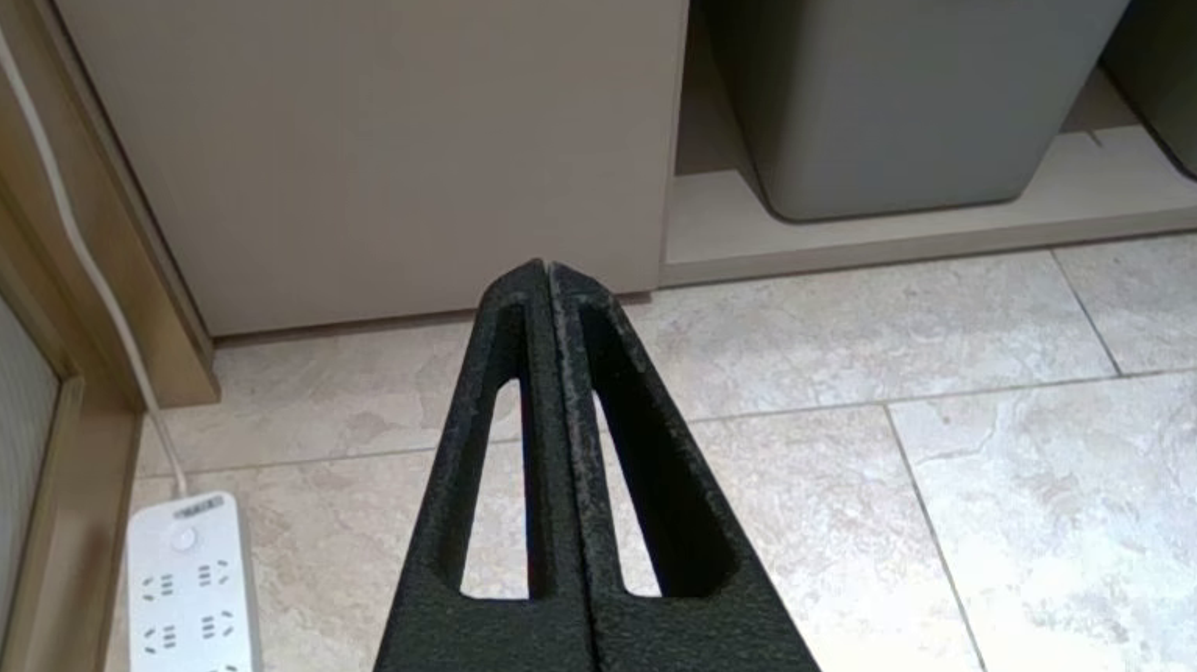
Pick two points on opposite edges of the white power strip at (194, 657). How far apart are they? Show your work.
Actual size ≈ 9.7 cm
Edge pixels: (128, 665), (258, 650)
Size in the image = √((258 - 128)² + (665 - 650)²) = 131 px
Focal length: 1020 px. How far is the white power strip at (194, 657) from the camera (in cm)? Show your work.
Depth = focal length × actual size / size in the image = 1020 × 9.7 / 131 = 75.5 cm
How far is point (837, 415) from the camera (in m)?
0.860
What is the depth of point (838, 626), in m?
0.751
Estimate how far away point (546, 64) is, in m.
0.717
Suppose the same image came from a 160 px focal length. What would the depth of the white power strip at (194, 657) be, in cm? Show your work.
Depth = focal length × actual size / size in the image = 160 × 9.7 / 131 = 11.8 cm
